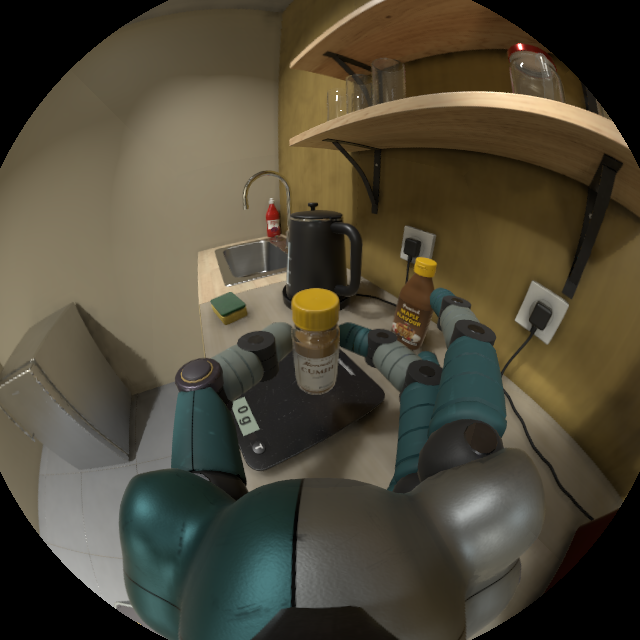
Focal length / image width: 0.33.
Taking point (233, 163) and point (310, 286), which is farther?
point (233, 163)

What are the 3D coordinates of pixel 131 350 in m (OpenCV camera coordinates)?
(-1.231, 0.199, 1.000)

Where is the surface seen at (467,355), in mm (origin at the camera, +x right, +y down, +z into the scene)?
(68, 16, 81)

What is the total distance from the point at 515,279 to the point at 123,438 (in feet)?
5.941

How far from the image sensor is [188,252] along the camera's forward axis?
0.962 m

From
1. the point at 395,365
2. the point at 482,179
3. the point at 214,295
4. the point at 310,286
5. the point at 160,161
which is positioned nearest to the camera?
the point at 395,365

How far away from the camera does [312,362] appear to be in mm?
181

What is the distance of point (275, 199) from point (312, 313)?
1.155m

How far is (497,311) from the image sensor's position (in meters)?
0.315

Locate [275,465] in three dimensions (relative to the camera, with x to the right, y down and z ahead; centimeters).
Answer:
(-5.3, 17.3, 21.0)

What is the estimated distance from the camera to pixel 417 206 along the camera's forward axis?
1.329ft

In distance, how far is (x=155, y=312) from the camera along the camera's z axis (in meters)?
1.004

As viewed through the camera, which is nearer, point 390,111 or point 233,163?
point 390,111

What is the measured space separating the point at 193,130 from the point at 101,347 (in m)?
1.385

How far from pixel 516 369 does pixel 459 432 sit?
0.436 metres

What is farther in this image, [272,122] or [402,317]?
[272,122]

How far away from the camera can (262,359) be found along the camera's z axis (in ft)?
0.507

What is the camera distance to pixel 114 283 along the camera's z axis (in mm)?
777

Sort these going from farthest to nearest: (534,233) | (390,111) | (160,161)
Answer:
(160,161) → (534,233) → (390,111)

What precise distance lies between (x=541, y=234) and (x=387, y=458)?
424 mm

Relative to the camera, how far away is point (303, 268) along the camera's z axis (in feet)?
1.471

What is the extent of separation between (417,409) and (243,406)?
9.83 inches

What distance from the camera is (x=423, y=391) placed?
0.362 ft
